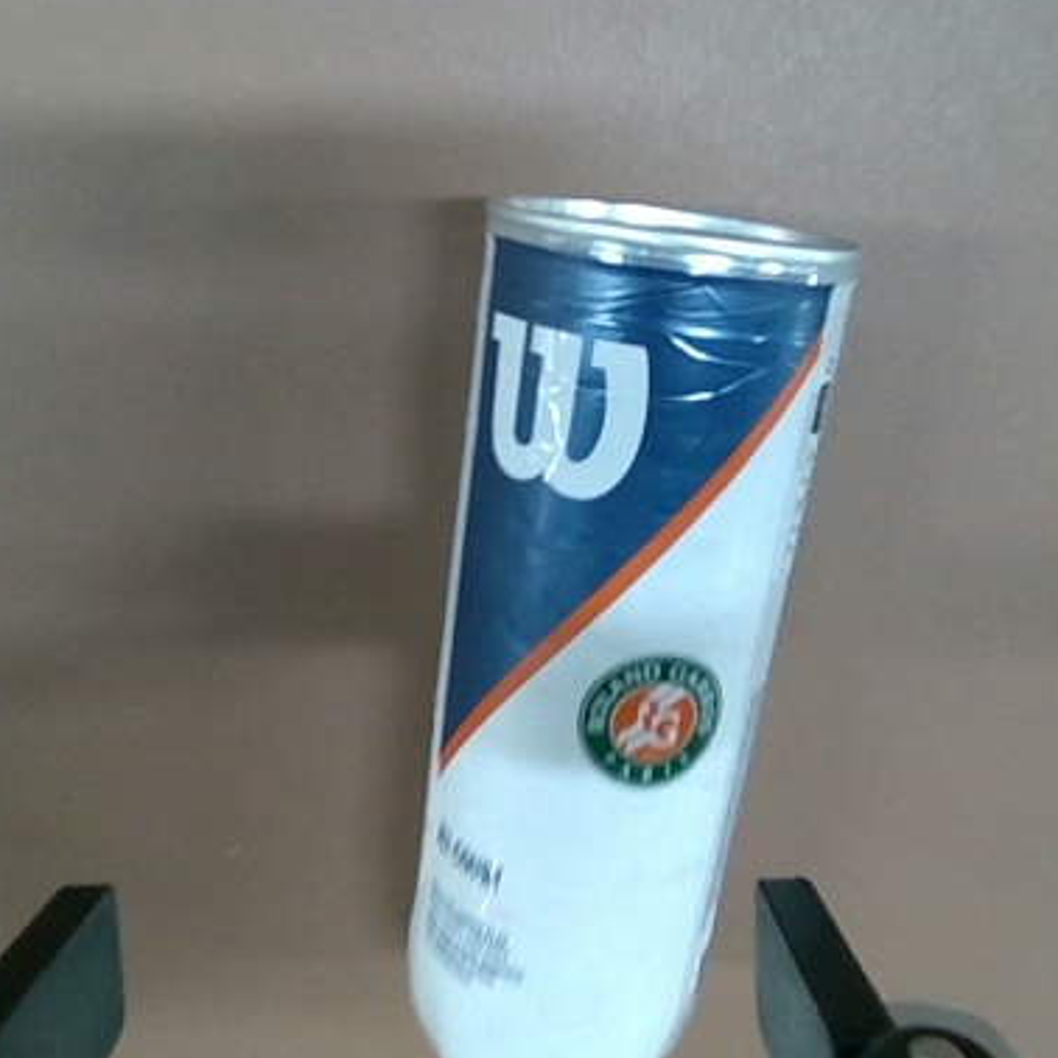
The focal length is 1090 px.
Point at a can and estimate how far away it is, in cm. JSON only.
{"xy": [628, 670], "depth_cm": 21.2}
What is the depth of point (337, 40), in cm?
23.9
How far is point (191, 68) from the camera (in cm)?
24.1
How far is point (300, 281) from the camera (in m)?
0.26
